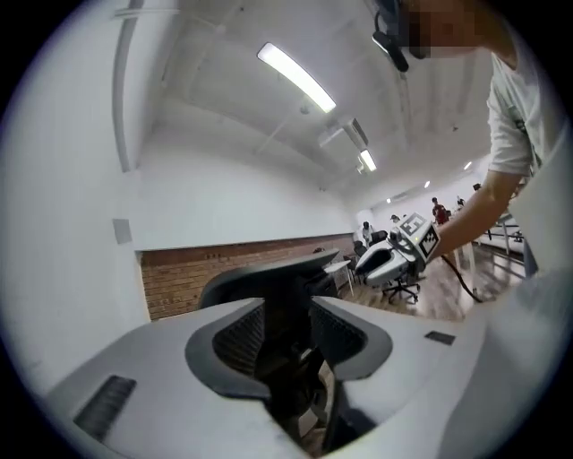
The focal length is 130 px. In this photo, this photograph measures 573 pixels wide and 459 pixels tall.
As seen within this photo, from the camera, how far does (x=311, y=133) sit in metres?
2.490

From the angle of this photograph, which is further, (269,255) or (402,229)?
(269,255)

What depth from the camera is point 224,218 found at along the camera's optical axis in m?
1.692

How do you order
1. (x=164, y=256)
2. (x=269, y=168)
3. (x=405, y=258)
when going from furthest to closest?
(x=269, y=168), (x=164, y=256), (x=405, y=258)

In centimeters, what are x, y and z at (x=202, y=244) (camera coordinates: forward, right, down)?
(141.5, -98.9, 16.5)

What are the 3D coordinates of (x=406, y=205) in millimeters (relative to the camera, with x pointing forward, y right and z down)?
(3869, 4264, -875)

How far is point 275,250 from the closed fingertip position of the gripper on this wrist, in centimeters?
217.3

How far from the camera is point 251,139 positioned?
216.0 centimetres

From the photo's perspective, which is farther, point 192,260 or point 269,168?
point 269,168

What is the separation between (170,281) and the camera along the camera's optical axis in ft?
3.693

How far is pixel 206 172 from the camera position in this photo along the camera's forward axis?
5.420 ft

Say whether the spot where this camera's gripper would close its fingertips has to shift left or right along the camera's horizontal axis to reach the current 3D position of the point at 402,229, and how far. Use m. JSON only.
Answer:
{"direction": "right", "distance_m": 0.242}

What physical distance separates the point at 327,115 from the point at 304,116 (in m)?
0.463

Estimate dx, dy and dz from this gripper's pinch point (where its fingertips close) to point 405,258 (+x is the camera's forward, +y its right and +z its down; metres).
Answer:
(0.109, 0.229, 0.004)

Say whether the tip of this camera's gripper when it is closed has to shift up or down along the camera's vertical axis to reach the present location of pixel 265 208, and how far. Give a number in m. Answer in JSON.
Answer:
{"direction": "up", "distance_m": 0.421}

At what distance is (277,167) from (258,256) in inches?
77.64

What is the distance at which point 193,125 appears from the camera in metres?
1.520

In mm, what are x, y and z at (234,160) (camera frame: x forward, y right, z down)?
(2041, -905, -1169)

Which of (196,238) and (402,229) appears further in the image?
(196,238)

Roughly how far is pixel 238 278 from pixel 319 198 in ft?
12.310

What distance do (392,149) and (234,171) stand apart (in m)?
4.880

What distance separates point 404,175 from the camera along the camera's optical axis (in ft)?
11.535

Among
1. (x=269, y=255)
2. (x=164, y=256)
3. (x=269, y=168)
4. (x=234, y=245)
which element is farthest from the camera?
(x=269, y=168)

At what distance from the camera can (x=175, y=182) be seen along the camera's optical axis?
131.9 centimetres

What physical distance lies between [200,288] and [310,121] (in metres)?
3.266

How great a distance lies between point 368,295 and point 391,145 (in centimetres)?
442.5

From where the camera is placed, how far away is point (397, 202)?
160.26 inches
